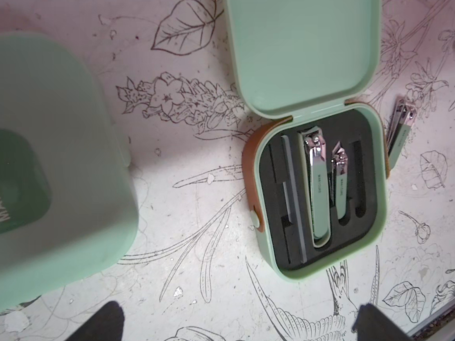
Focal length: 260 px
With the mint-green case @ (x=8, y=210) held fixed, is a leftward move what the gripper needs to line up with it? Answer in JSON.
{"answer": true}
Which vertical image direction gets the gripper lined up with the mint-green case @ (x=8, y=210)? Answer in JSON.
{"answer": "up"}
